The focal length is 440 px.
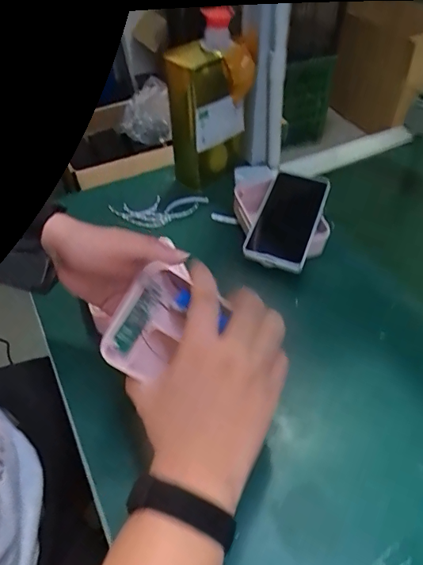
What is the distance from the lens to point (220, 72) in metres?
0.62

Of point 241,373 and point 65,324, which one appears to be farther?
point 65,324

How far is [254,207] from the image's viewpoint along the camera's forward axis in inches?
24.57

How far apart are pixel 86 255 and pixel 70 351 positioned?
0.17 m

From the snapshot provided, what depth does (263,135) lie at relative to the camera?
71.6 centimetres

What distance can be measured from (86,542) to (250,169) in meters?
0.57

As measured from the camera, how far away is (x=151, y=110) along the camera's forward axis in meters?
1.57

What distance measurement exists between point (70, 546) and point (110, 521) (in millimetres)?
168

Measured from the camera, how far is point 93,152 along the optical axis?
5.391ft

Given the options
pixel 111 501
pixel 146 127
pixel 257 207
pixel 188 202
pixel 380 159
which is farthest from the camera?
pixel 146 127

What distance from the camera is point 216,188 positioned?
29.61 inches

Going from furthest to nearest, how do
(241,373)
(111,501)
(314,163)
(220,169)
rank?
1. (314,163)
2. (220,169)
3. (111,501)
4. (241,373)

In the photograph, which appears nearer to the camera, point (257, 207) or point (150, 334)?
point (150, 334)

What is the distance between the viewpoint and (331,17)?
6.070 ft

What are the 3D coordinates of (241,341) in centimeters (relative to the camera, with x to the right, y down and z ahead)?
(2.4, 4.6, 34.2)

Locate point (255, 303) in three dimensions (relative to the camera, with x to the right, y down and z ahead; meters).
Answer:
(0.035, 0.017, 0.356)

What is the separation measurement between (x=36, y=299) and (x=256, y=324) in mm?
336

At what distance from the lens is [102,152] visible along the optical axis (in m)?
1.64

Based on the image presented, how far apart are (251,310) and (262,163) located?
464 mm

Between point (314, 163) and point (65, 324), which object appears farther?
point (314, 163)

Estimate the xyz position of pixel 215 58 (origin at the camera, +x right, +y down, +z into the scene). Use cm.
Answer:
(0.5, -31.4, 62.2)

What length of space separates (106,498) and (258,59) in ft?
1.93

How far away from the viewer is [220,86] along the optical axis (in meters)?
0.63
